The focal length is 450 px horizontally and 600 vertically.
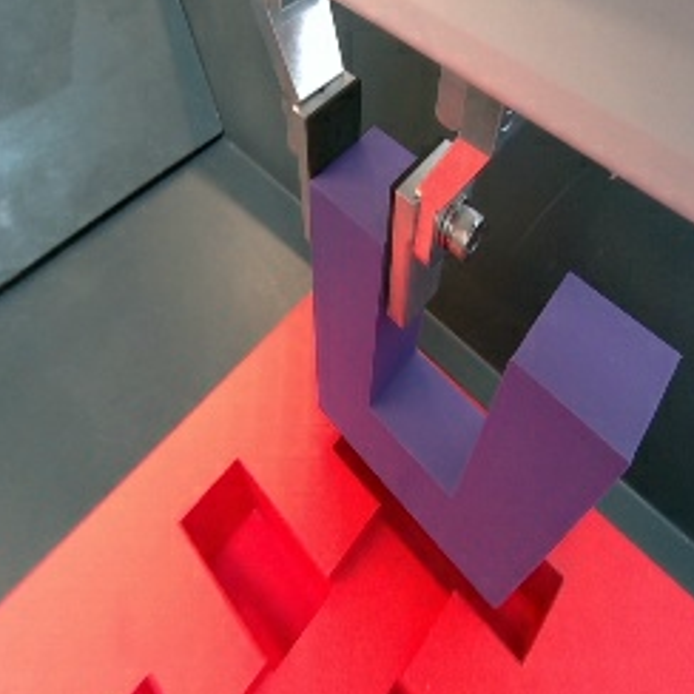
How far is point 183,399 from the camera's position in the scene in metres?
0.29

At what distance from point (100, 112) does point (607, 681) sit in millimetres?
444

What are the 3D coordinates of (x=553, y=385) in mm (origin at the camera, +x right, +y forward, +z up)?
(49, 106, -7)

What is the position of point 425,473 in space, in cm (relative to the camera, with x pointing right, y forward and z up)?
(3.0, 17.1, -3.7)

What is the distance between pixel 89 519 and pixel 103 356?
0.13 meters

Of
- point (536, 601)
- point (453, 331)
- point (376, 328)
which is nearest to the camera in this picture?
point (376, 328)

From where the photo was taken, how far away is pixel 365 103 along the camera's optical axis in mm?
306

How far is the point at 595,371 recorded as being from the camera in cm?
10.8

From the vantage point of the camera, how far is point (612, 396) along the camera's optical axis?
10.5cm

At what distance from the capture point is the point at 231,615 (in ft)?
0.59

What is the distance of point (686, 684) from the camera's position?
0.16 metres

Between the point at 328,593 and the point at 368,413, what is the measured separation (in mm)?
70

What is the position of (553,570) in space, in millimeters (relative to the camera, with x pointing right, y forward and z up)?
(87, 186, -71)

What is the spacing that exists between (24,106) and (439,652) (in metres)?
0.41

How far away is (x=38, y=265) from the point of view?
351 mm

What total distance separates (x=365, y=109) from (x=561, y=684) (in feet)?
0.89

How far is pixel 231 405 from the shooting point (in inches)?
8.87

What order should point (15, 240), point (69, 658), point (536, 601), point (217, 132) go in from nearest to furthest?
1. point (69, 658)
2. point (536, 601)
3. point (15, 240)
4. point (217, 132)

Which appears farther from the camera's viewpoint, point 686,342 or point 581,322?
point 686,342

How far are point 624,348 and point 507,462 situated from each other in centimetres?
3.8

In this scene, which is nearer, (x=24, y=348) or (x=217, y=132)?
(x=24, y=348)

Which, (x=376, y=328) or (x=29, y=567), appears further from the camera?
(x=29, y=567)

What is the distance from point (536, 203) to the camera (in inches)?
9.71
